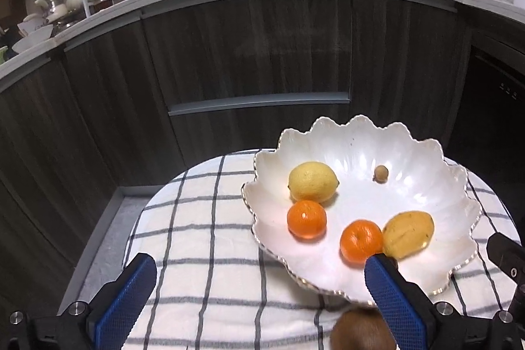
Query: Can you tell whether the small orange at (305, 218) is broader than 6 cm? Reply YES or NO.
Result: NO
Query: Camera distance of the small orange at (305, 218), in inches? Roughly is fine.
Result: 11 in
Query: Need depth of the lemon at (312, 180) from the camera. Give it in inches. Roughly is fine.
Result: 12 in
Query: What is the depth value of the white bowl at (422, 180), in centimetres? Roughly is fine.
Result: 31 cm
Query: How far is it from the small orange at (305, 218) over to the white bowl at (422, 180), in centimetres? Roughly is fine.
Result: 19 cm
